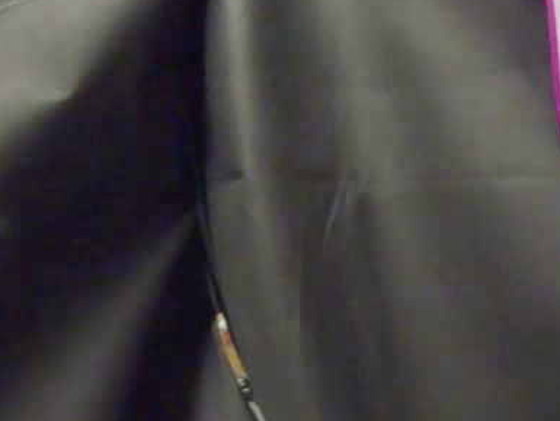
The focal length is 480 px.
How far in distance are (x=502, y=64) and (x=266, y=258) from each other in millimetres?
231

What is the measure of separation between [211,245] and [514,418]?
0.290 m

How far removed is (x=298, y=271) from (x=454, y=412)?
0.184 meters

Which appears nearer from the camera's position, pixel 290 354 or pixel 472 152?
pixel 472 152

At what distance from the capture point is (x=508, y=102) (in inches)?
11.94

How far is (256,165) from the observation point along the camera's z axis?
352 millimetres

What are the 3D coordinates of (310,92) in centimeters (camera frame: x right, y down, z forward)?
(1.4, -9.7, 34.8)

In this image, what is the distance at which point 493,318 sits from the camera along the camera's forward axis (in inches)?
12.49

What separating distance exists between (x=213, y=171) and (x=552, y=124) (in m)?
0.246

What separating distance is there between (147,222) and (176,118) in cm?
8.3

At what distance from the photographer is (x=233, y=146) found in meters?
0.354

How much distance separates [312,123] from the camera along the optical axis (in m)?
0.351

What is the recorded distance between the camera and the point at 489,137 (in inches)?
12.29

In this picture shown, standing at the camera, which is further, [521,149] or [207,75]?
[207,75]

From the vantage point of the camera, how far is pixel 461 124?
1.056 feet

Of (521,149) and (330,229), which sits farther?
(330,229)

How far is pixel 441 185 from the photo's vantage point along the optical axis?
1.090 feet

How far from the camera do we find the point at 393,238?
35.4cm

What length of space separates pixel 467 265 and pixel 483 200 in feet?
0.187

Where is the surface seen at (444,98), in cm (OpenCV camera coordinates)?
(10.9, -9.5, 32.6)

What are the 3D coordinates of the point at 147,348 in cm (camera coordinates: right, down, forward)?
(-10.3, 9.9, 32.5)
